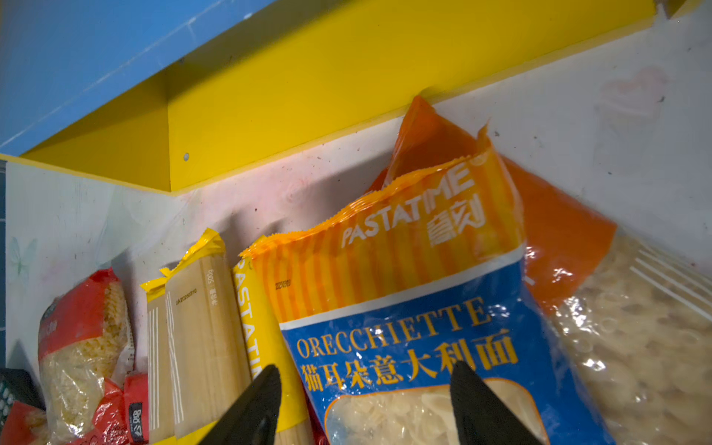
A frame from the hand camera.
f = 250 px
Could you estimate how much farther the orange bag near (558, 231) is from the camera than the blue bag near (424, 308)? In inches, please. ~1.0in
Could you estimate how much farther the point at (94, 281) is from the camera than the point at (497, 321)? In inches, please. ~8.0in
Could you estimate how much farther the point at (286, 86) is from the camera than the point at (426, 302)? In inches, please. ~5.8in
